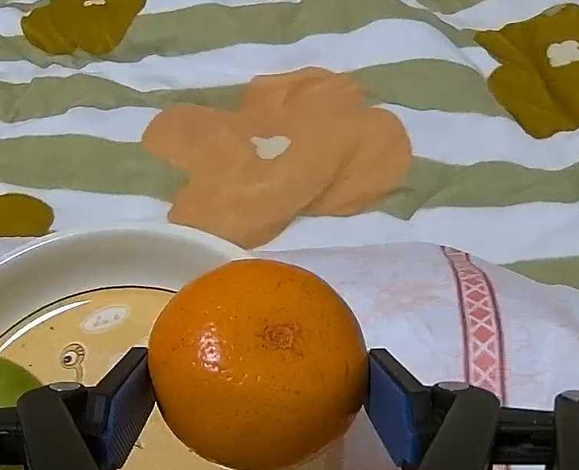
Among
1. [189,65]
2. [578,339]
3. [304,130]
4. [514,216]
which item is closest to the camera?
[578,339]

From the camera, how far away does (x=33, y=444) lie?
0.247ft

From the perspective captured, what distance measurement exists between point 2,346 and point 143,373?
0.15 meters

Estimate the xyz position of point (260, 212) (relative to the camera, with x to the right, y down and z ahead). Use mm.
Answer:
(-27, -21, 534)

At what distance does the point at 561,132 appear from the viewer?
0.54 meters

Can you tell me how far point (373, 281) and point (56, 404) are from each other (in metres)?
0.19

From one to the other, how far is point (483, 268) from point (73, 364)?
205 millimetres

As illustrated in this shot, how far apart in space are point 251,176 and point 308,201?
6.2cm

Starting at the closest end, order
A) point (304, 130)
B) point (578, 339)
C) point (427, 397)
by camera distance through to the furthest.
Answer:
point (427, 397)
point (578, 339)
point (304, 130)

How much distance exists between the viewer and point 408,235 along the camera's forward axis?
50.1cm

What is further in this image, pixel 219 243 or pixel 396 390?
pixel 219 243

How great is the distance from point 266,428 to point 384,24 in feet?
2.00

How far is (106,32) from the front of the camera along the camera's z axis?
756 millimetres

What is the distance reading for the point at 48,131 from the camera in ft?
2.09

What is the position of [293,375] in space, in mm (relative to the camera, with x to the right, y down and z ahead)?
(1, 30, 119)

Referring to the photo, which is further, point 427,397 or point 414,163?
point 414,163

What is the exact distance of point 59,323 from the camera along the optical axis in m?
0.25

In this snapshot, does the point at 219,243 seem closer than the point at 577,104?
Yes

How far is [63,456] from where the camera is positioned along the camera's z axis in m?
0.07

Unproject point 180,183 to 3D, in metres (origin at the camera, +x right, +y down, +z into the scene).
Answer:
(-0.109, -0.052, 0.563)

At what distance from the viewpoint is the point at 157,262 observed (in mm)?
250

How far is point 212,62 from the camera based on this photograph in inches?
26.47

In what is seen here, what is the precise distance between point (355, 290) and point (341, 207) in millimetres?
279
